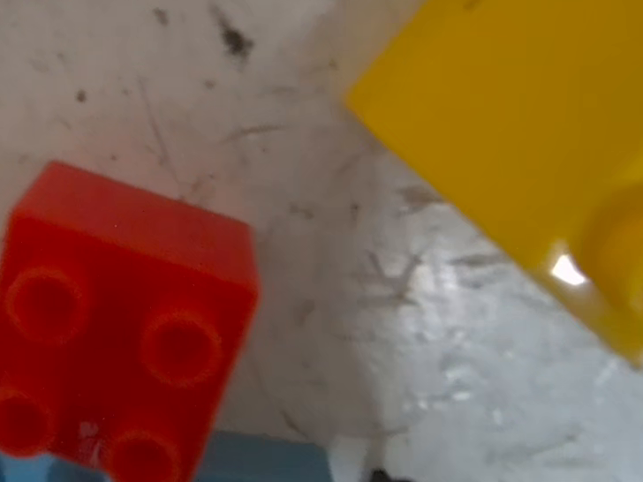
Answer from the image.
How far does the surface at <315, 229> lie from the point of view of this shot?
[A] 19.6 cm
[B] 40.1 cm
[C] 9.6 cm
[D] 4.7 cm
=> [C] 9.6 cm
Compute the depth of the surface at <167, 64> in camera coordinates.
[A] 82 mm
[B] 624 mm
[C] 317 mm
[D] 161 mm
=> [A] 82 mm
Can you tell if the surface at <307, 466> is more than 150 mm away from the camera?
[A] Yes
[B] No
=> [B] No
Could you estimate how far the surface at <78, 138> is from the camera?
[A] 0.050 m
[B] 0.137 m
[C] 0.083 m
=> [C] 0.083 m
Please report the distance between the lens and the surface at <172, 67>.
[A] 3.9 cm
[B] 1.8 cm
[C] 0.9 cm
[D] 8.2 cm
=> [D] 8.2 cm
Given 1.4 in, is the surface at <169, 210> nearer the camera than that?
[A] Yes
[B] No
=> [B] No
